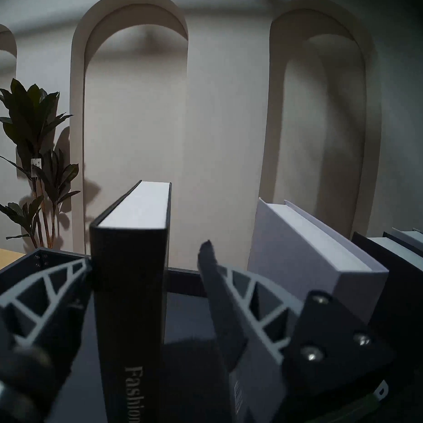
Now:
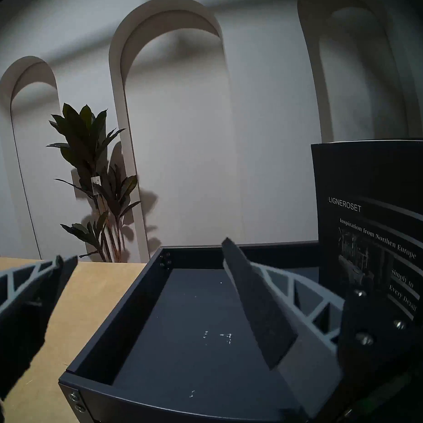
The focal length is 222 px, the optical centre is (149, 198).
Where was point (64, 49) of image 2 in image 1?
[31, 22]
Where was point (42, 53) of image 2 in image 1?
[10, 23]
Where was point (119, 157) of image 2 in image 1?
[65, 142]
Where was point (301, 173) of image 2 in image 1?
[237, 190]
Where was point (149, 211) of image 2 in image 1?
[91, 202]
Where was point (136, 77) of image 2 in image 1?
[98, 64]
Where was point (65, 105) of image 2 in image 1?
[14, 81]
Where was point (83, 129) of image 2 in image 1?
[30, 107]
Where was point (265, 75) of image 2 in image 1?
[221, 88]
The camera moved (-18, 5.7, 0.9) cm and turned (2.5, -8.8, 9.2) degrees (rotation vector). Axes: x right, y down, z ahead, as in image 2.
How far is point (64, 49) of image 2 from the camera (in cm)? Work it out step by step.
In image 1: (31, 22)
Lens distortion: too large to triangulate
Estimated depth: about 160.3 cm
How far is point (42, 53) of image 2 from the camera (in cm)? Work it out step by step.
In image 1: (10, 23)
Lens distortion: too large to triangulate
Estimated depth: about 166.9 cm
